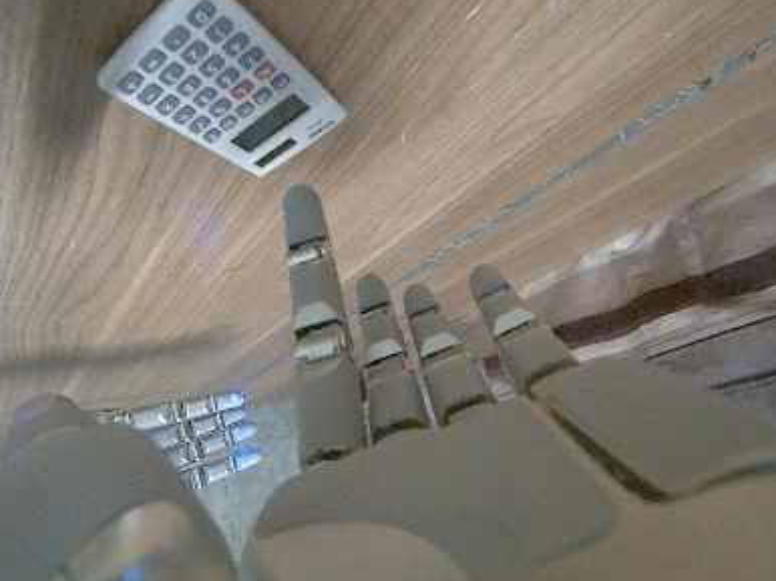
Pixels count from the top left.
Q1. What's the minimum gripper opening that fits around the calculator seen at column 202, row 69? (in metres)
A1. About 0.052 metres across.

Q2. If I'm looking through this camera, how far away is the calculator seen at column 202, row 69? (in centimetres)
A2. The calculator seen at column 202, row 69 sits about 16.1 centimetres away.

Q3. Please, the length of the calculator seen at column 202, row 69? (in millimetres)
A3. close to 81 millimetres

